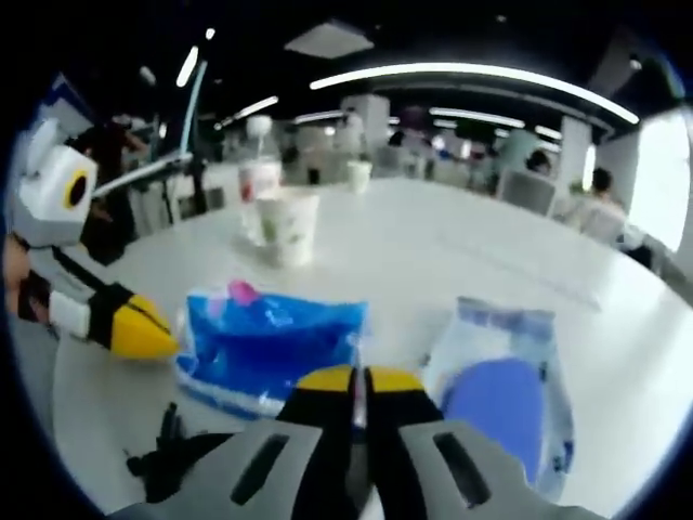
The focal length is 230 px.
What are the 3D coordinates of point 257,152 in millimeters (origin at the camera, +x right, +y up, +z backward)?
(-124, 142, -247)

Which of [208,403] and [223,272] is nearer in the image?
[208,403]

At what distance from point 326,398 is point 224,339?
3.38 inches

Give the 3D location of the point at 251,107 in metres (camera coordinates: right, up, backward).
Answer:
(-2.294, 3.467, -3.837)

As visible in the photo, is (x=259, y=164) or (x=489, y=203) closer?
(x=259, y=164)

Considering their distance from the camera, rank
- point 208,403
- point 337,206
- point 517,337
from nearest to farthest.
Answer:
1. point 208,403
2. point 517,337
3. point 337,206

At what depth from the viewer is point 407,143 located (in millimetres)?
2980

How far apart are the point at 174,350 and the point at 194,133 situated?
56.0 centimetres

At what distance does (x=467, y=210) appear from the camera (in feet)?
1.752

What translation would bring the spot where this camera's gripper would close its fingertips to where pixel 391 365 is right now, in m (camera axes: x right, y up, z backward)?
(0.013, -0.013, -0.016)

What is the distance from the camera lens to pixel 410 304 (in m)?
0.206

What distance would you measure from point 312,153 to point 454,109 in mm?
3352

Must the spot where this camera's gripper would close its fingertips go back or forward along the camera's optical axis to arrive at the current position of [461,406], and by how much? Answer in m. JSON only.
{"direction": "back", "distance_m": 0.027}

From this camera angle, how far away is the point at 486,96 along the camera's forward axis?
3537 millimetres

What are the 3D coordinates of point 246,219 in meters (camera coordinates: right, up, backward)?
(-0.152, 0.063, -0.291)

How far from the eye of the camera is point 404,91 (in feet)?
13.527

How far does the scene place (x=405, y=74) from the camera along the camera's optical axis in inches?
141.68

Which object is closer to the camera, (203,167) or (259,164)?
(259,164)

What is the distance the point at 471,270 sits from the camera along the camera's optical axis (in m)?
0.265

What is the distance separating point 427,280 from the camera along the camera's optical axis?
243 millimetres

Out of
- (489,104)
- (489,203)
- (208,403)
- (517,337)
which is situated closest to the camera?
(208,403)

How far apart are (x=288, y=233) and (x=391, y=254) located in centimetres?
13.3

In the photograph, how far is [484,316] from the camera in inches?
6.68

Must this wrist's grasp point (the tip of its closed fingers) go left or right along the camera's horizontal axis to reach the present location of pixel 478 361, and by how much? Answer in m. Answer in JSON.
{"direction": "right", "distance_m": 0.075}

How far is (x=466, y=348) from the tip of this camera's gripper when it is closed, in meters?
0.072

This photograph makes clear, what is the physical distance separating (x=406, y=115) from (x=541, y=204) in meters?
2.615

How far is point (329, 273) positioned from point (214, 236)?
0.755 feet
